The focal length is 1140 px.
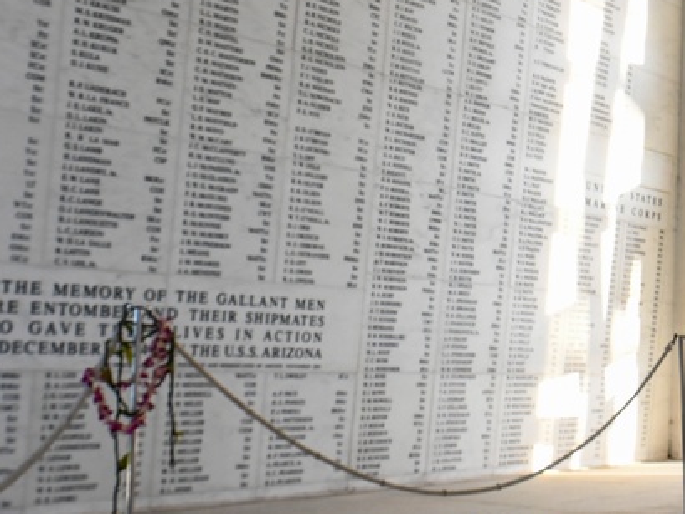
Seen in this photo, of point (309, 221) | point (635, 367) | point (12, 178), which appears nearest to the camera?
point (12, 178)

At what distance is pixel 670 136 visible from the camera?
8903 millimetres

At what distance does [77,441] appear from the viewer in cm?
535

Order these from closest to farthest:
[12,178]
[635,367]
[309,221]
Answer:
1. [12,178]
2. [309,221]
3. [635,367]

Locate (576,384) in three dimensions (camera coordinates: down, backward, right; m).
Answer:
(0.89, -7.83, 1.64)

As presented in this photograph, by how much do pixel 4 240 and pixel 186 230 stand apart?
93 cm

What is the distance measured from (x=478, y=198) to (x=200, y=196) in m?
2.08

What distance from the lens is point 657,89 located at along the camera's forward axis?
8.79 metres

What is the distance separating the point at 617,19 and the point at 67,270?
4.87 m

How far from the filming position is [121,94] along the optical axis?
5.53 meters

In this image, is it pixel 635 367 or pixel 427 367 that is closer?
pixel 427 367

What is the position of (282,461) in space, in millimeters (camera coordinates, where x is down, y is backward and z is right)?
(1083, -6059, -311)

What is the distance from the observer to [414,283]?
6.76 metres

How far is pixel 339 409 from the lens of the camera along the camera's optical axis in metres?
6.34

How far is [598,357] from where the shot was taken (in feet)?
26.3

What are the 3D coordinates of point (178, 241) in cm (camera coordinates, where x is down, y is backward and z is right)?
(-7, -570, -79)

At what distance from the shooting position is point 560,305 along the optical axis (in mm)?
7727

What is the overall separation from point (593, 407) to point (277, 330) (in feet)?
9.68

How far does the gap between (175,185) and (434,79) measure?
1.99m

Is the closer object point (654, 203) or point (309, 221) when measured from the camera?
point (309, 221)

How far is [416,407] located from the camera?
6.75 m

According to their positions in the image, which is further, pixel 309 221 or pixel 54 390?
pixel 309 221

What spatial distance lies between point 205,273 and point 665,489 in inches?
120
